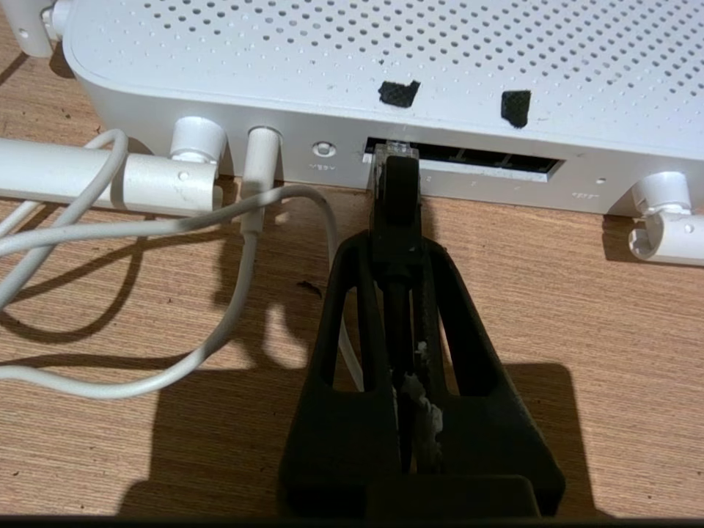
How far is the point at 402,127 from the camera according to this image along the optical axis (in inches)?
4.55

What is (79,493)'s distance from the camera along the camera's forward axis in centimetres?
10.4

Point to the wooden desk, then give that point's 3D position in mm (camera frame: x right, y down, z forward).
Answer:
(612, 307), at (76, 13, 138)

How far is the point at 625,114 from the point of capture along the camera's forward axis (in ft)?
0.404

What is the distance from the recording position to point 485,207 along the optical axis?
0.147 meters

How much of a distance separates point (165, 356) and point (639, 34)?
155mm

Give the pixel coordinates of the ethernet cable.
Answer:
(398, 193)

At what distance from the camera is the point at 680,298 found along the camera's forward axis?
14.2cm

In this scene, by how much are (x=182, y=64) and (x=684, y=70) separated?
0.436 ft

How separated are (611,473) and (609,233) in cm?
7.0

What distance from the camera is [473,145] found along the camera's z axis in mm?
121

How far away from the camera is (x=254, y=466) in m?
0.110

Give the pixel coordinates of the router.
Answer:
(422, 66)

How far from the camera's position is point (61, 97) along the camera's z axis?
0.476 feet

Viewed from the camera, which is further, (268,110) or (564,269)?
(564,269)

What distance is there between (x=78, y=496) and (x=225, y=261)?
0.211 feet

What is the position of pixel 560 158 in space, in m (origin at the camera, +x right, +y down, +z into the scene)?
(0.054, -0.027, 0.124)

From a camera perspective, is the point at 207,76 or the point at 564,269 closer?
the point at 207,76

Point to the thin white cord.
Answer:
(100, 234)

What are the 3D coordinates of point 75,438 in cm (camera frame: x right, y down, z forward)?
(-6.4, 4.0, 10.9)
